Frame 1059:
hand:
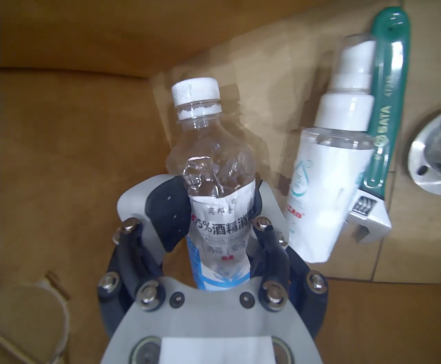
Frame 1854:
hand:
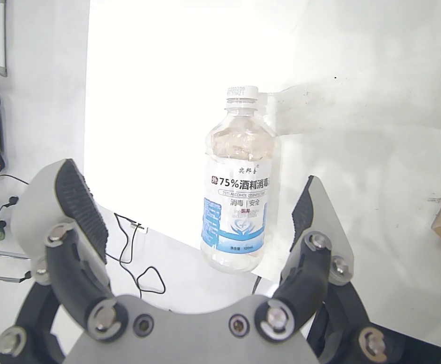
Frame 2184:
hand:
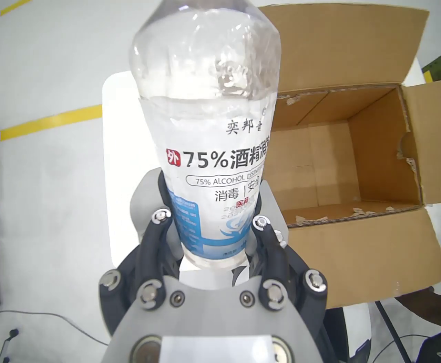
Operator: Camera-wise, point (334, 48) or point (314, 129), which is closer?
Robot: point (334, 48)
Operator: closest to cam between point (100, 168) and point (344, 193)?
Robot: point (344, 193)
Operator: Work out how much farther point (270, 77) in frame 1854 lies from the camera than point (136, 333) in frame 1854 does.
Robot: 170 mm
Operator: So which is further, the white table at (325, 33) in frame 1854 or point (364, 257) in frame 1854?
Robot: point (364, 257) in frame 1854
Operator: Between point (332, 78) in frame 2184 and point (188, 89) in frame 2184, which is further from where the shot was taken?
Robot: point (332, 78) in frame 2184
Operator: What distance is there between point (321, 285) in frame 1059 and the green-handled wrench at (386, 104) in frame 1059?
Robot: 102 mm
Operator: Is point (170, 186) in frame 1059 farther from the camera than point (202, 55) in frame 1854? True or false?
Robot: false
